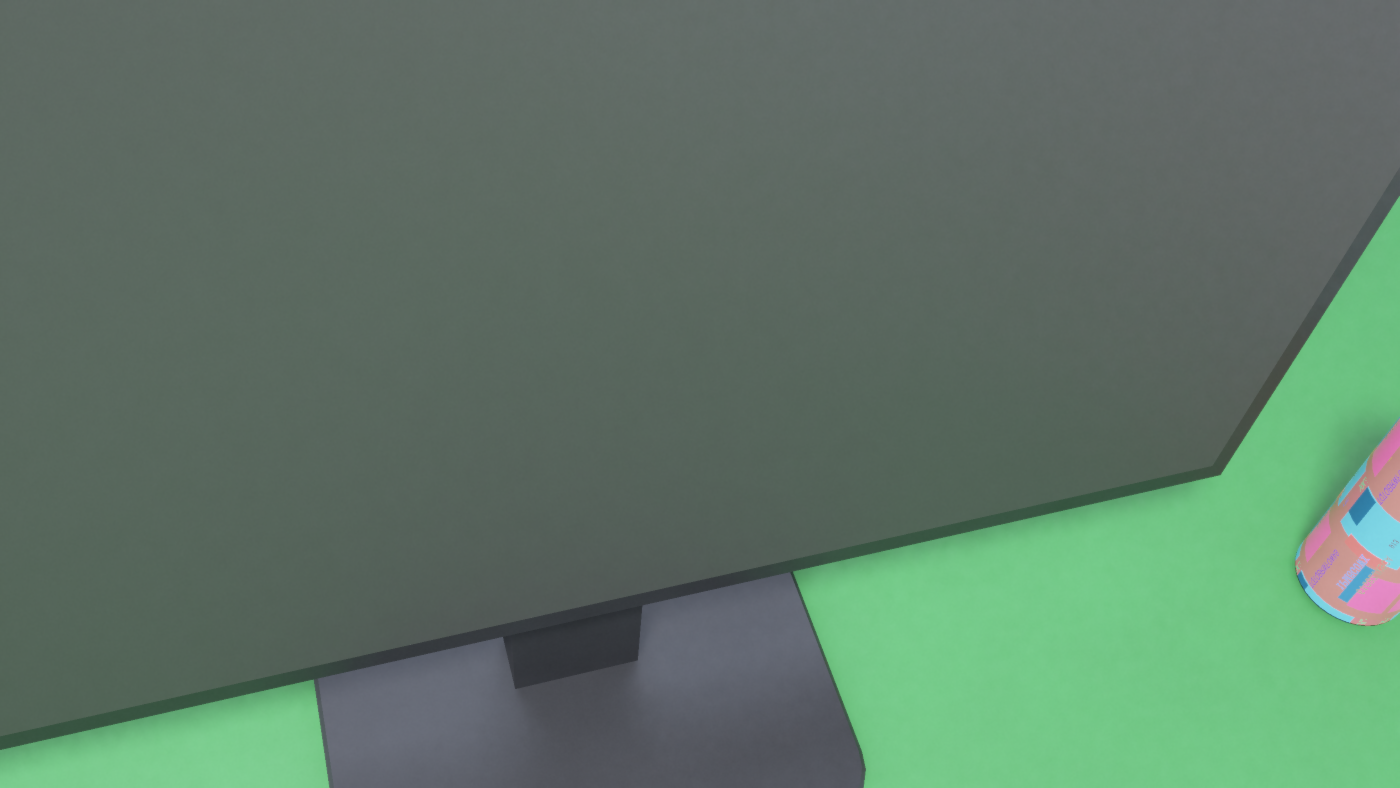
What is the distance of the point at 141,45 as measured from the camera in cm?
30.1

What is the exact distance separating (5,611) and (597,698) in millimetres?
249

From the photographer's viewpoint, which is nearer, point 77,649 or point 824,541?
point 77,649

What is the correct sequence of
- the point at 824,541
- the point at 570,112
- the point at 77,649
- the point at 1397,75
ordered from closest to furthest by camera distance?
the point at 570,112 → the point at 1397,75 → the point at 77,649 → the point at 824,541

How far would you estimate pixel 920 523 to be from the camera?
22.68 inches

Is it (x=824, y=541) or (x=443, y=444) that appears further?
(x=824, y=541)

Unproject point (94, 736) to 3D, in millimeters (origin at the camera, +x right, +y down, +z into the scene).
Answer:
(-255, 144, 592)

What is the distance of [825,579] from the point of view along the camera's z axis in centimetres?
66.6

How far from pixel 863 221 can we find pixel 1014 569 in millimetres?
312

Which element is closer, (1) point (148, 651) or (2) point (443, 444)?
(2) point (443, 444)

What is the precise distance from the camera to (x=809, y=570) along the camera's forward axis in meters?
0.668

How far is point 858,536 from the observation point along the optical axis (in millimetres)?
569

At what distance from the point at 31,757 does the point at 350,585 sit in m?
0.202

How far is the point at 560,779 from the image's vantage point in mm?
585

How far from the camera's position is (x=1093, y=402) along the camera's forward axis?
54.0 centimetres

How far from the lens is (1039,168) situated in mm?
420

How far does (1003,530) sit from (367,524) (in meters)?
0.345

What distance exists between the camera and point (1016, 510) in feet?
1.946

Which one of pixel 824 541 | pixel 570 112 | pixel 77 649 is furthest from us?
pixel 824 541

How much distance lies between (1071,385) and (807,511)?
11.0cm

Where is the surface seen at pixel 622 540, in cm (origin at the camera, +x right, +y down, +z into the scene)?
(-2.9, 5.4, 51.8)

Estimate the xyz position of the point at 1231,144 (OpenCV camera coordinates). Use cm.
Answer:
(16.6, -7.8, 43.8)

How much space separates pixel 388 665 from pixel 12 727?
0.515 feet
